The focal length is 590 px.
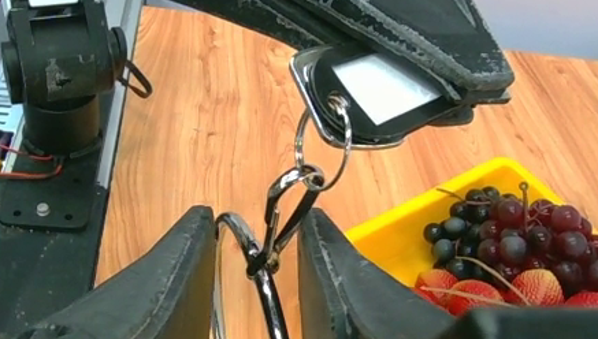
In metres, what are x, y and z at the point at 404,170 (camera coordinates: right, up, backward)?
(0.105, 0.000, -0.600)

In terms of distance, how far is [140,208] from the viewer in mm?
496

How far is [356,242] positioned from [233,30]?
36.2 cm

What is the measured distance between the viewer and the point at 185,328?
94mm

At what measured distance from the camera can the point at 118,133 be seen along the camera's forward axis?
54.7cm

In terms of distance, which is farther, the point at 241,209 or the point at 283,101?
the point at 283,101

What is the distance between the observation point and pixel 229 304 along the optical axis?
45.2 cm

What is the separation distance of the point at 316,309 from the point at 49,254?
1.298 feet

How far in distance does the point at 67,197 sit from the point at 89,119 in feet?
0.221

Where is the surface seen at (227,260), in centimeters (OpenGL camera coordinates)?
(-5.9, -7.4, -48.0)

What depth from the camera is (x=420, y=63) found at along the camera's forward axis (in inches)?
4.63

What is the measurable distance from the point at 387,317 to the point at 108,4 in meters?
0.682

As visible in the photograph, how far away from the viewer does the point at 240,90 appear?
2.063ft

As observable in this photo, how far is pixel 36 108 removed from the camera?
17.80 inches

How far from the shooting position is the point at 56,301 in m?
0.418

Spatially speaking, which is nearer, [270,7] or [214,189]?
[270,7]

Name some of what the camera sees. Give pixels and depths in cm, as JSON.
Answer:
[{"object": "thin black tag", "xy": [383, 89], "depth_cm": 11.7}]

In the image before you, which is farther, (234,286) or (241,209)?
(241,209)
